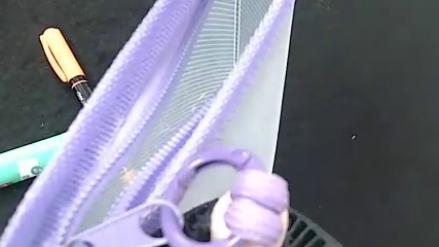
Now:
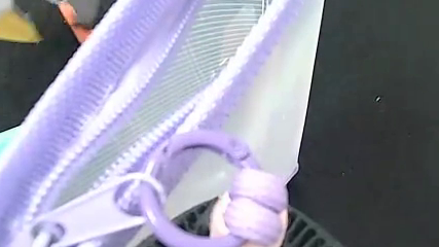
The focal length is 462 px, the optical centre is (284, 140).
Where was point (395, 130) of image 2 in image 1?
[367, 166]
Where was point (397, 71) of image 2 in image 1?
[369, 112]
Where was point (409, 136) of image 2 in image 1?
[380, 173]
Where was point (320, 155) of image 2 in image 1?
[296, 188]
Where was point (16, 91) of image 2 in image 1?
[9, 117]
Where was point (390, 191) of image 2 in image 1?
[361, 224]
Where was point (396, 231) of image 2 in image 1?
out of view
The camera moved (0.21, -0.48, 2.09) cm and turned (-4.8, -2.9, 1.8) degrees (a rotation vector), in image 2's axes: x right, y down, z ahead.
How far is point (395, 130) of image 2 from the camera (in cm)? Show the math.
Same point in image 1: (367, 166)
Lens distortion: small
Without the rotation = (367, 166) rotated by (4.8, 2.9, -1.8) degrees = (391, 124)
Disparity in y = 124 - 130 = -6 px, too small to triangulate
Depth by eye ≈ 34.6 cm
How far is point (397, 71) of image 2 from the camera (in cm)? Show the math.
Same point in image 1: (369, 112)
Lens distortion: small
Without the rotation = (369, 112) rotated by (4.8, 2.9, -1.8) degrees = (393, 69)
Disparity in x = 393 - 397 = -4 px, too small to triangulate
Depth by eye ≈ 35.8 cm
